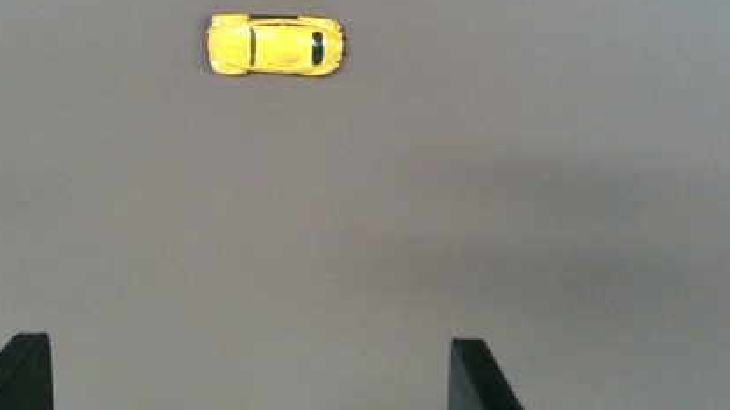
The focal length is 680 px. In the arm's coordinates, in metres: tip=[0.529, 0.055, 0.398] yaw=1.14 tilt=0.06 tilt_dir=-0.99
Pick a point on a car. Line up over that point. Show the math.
Car: pixel (278, 46)
Spot straight below the gripper: (298, 97)
Offset right in the image ≈ -0.014 m
Offset up in the image ≈ 0.045 m
Image right, in the arm's axes = (cos(yaw), sin(yaw)) = (cos(1.14), sin(1.14)) = (0.418, 0.909)
Image up, in the arm's axes = (-sin(yaw), cos(yaw)) = (-0.909, 0.418)
Move = offset right * image right + offset up * image up = -0.014 * (0.418, 0.909) + 0.045 * (-0.909, 0.418) = (-0.047, 0.006) m
Goal = tip + move = (0.529, 0.055) + (-0.047, 0.006) = (0.482, 0.061) m
Length of the move = sqrt((-0.047)^2 + 0.006^2) = 0.047 m
Lined up before moving (within 0.02 m)? 0.047 >= 0.02, so no
